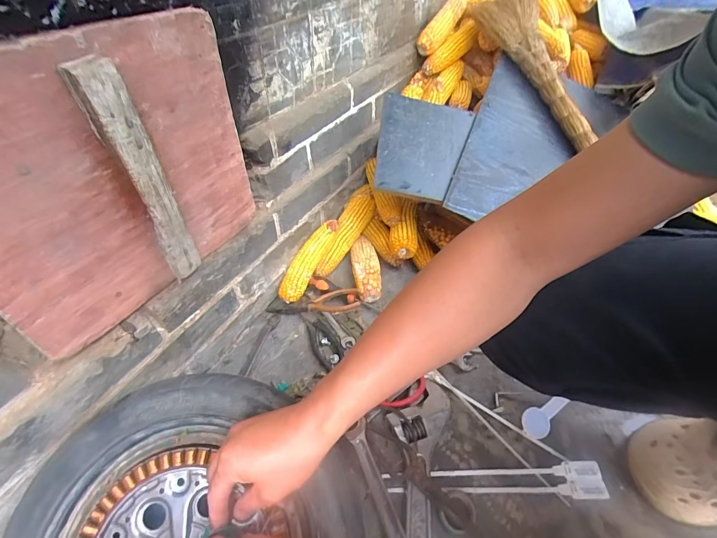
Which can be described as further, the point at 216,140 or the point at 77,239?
the point at 216,140

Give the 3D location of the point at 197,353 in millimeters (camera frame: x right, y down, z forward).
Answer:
(-256, 134, 569)

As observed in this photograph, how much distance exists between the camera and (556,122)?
0.747 meters

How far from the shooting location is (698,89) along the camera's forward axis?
208 millimetres

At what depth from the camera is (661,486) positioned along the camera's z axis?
1.511 feet

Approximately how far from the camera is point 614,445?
0.537m

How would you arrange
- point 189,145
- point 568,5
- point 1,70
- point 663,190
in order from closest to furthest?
point 663,190
point 1,70
point 189,145
point 568,5

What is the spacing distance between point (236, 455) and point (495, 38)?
1.008 meters

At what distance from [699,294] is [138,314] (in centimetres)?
60.7

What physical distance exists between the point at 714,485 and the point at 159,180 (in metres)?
0.764

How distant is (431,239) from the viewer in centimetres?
72.9

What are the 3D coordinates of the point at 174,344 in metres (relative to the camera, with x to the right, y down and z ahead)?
(-0.269, 0.110, 0.523)

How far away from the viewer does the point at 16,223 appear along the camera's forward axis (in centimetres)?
32.6

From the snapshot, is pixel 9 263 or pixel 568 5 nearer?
pixel 9 263

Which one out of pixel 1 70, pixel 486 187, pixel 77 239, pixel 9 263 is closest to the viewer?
pixel 1 70

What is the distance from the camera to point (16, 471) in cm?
38.4

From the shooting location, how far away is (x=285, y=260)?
0.692 metres

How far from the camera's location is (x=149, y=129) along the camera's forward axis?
0.398 metres

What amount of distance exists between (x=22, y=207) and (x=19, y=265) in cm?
5.8

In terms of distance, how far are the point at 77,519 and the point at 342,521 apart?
26.7 centimetres

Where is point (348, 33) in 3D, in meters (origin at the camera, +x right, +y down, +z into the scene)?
(-0.019, -0.430, 0.652)

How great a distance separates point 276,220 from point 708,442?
0.697m
